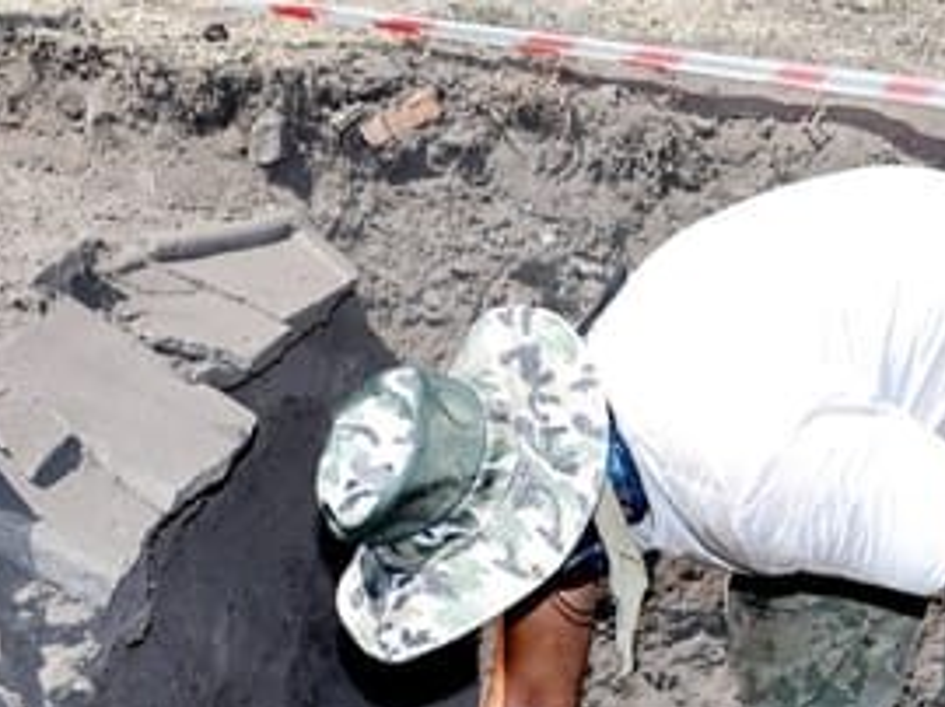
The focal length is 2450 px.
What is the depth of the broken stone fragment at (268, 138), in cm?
534.8
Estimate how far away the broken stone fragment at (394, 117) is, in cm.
532.8
